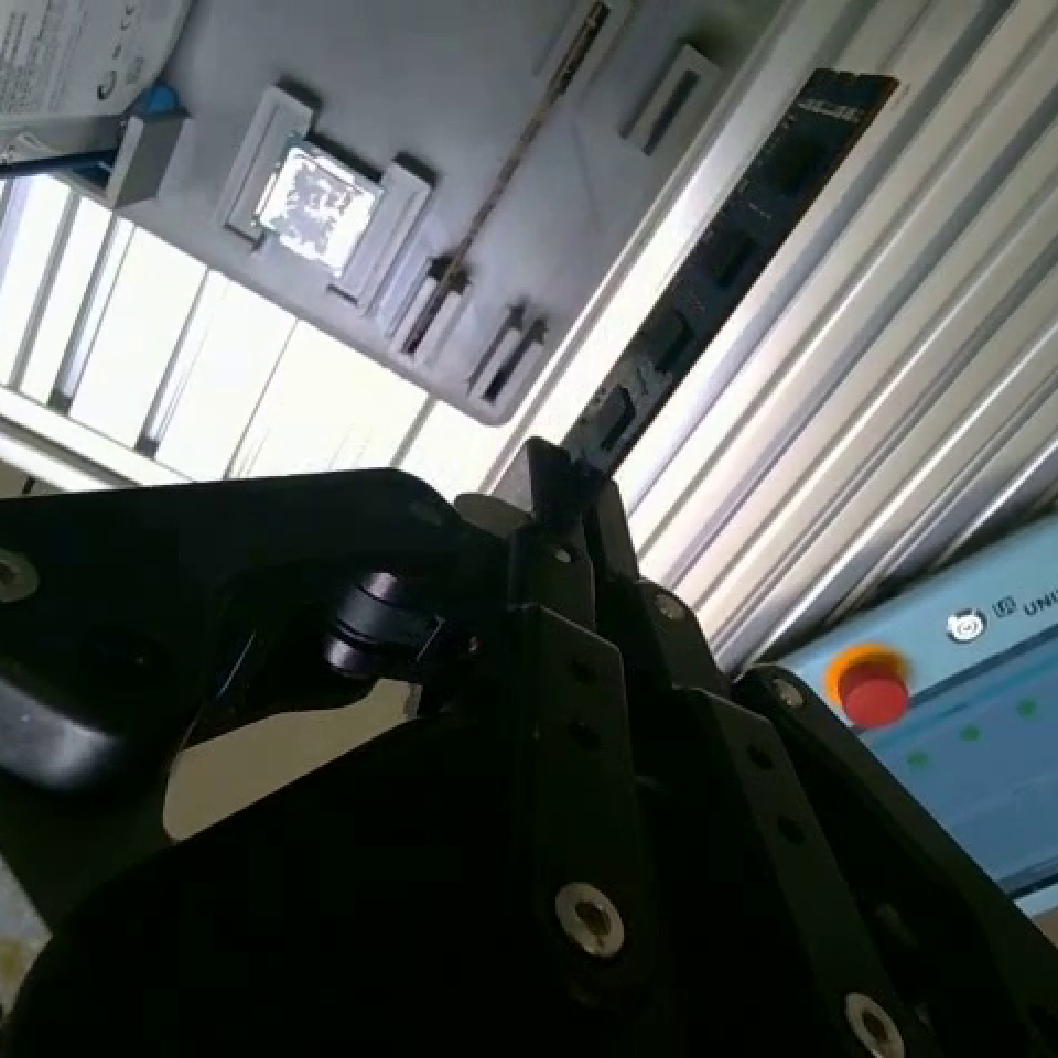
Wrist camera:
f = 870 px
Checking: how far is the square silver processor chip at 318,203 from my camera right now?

31.4 cm

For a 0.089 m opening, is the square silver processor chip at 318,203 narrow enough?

yes

